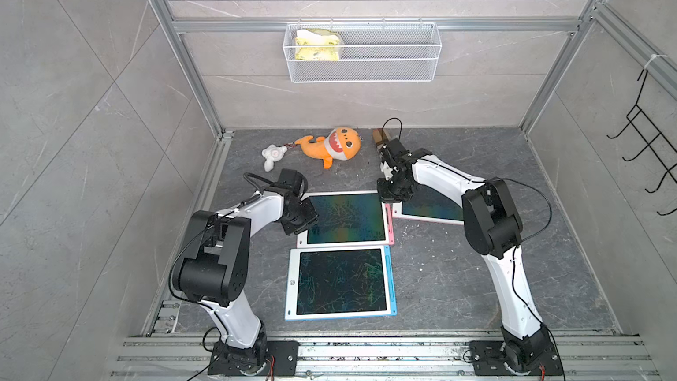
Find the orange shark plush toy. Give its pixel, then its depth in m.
(340, 143), 1.070 m
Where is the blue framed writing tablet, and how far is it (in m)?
(326, 282), 0.860 m
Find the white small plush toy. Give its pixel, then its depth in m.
(272, 154), 1.100 m
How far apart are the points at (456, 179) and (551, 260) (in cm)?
49.2
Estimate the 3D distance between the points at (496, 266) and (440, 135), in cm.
67.1
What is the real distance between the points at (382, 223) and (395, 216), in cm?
4.8
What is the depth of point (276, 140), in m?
1.199
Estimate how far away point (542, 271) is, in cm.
88.5
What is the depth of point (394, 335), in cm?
80.0
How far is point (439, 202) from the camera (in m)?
1.014
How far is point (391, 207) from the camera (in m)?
1.007
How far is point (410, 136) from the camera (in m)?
1.206
